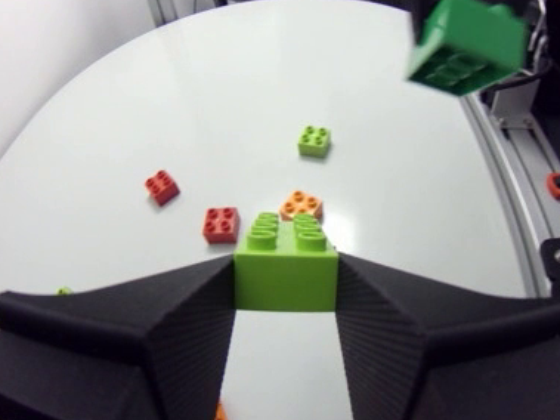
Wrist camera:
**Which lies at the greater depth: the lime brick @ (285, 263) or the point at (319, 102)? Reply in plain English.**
The point at (319, 102) sits farther back.

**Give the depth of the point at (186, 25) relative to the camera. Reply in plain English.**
Its depth is about 75.4 centimeters.

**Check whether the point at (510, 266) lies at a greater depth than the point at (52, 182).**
no

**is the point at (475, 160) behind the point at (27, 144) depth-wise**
no

